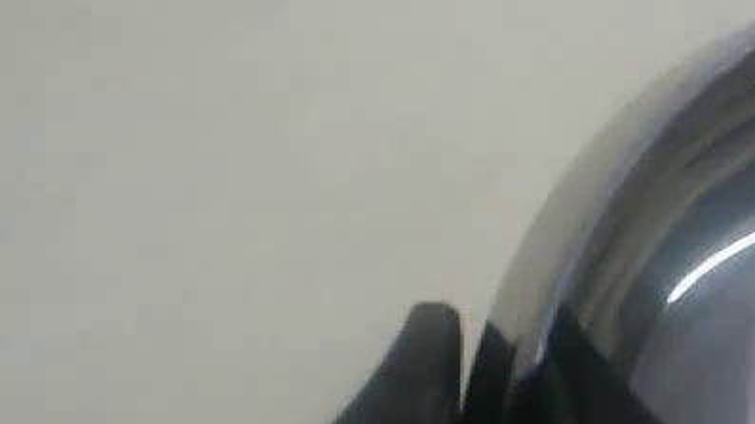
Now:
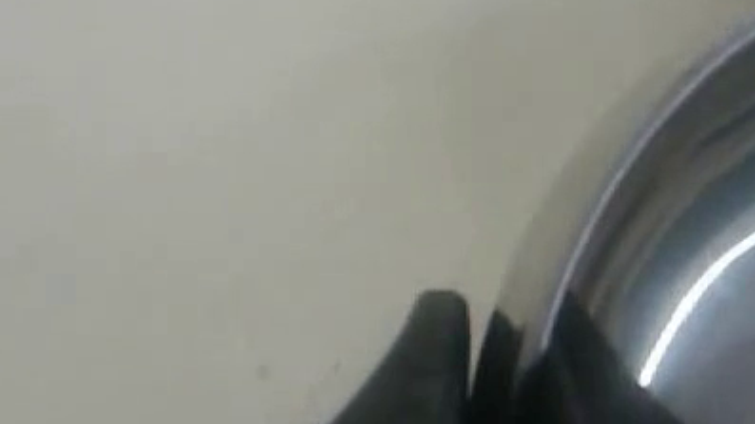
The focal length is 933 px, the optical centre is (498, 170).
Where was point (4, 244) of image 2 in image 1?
out of view
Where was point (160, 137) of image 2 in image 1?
out of view
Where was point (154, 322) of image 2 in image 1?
out of view
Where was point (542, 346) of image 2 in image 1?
on the gripper
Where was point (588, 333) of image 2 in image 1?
on the gripper
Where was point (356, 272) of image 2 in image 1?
out of view
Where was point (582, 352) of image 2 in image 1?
on the gripper
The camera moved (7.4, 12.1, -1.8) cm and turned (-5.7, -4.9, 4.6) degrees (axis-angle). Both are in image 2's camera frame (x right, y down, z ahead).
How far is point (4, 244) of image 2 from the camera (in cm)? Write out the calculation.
In image 1: out of view, so can't triangulate
Depth: about 21.5 cm
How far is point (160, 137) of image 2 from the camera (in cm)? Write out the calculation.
In image 1: out of view, so can't triangulate
Depth: about 22.6 cm
